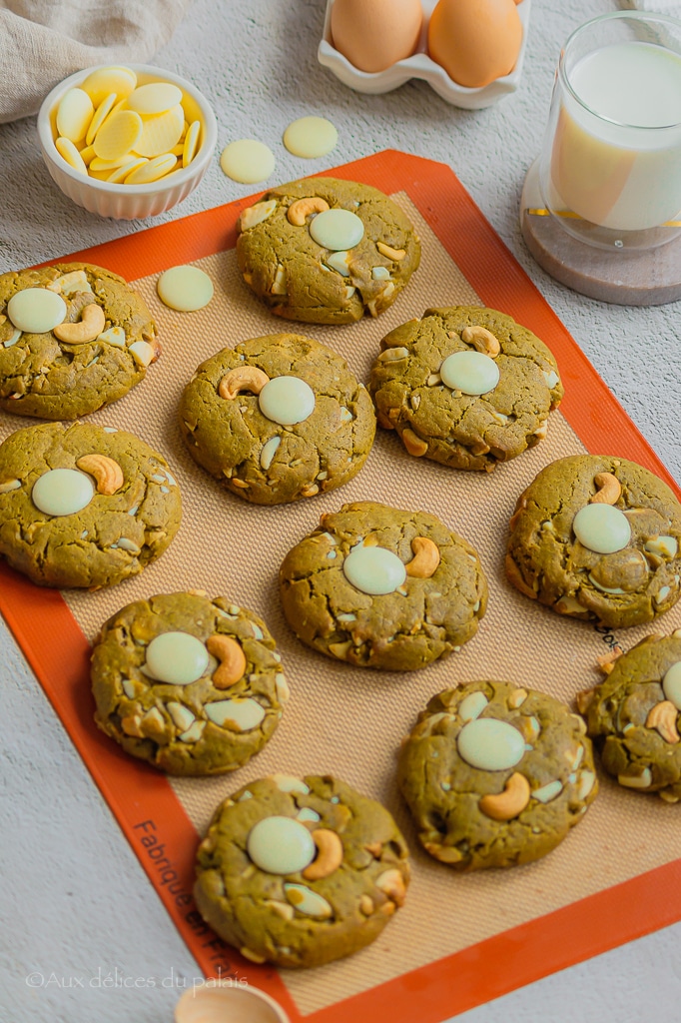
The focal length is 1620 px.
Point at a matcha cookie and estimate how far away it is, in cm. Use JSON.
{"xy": [301, 870], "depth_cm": 63.6}
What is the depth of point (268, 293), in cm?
77.7
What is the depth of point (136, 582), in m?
0.713
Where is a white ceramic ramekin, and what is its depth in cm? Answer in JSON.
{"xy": [128, 194], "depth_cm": 76.0}
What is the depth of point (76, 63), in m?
0.805
